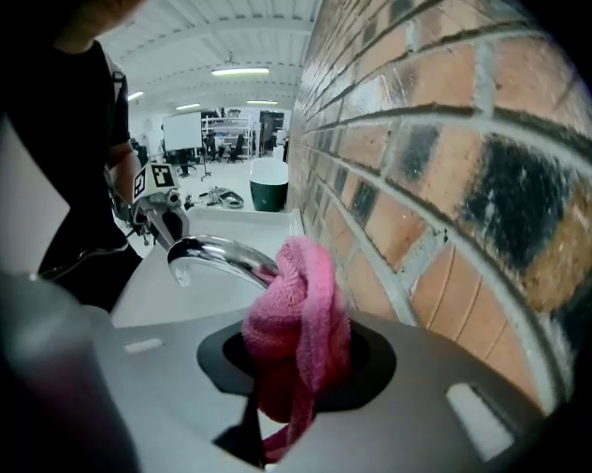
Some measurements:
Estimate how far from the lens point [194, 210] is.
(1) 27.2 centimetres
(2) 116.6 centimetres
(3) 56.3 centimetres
(3) 56.3 centimetres
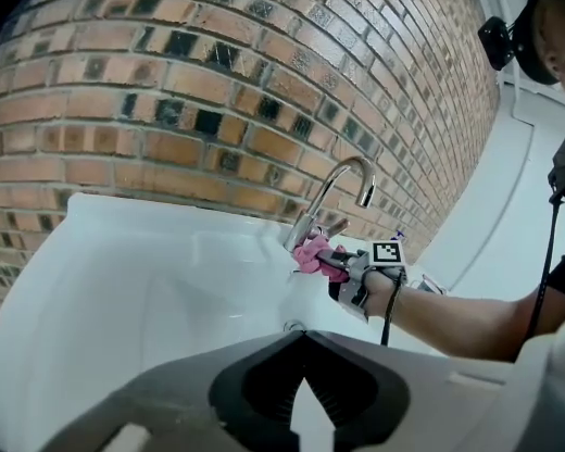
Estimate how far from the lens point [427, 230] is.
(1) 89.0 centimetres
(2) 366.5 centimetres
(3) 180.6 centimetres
(1) 89.0 centimetres
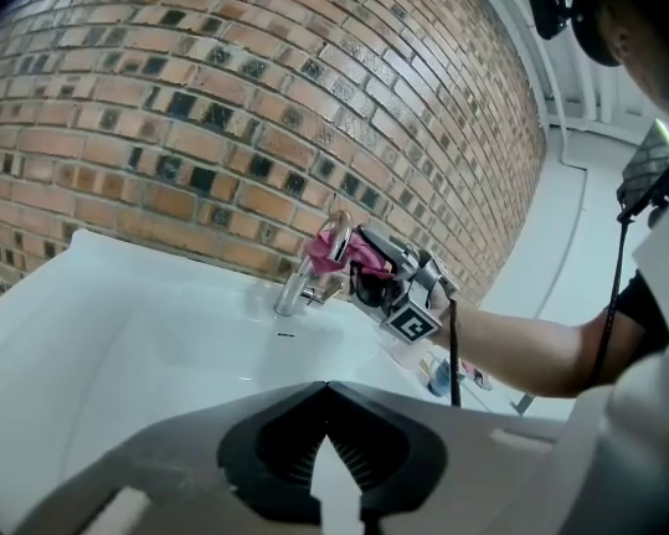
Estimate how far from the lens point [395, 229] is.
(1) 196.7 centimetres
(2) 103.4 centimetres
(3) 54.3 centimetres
(3) 54.3 centimetres
